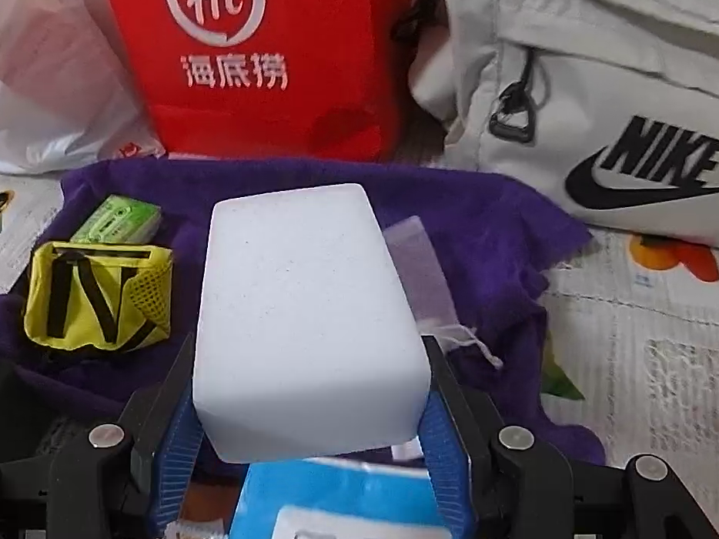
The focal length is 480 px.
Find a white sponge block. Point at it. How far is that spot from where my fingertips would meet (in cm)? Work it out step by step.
Where the fingertips would meet: pixel (315, 354), depth: about 12.9 cm
White sponge block: pixel (308, 342), depth: about 9.9 cm
Forward = object depth - fingertip depth = 9.9 - 12.9 = -3.0 cm
Right of the fingertips: about -0.2 cm
Down from the fingertips: about -1.1 cm
Distance = sqrt(forward^2 + right^2 + down^2) = sqrt((-3.0)^2 + (-0.2)^2 + (-1.1)^2) = 3.2 cm
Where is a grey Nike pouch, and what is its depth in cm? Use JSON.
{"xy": [654, 102], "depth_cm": 23.4}
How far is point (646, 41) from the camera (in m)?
0.227
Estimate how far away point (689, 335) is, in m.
0.231
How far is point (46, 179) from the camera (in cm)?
44.7
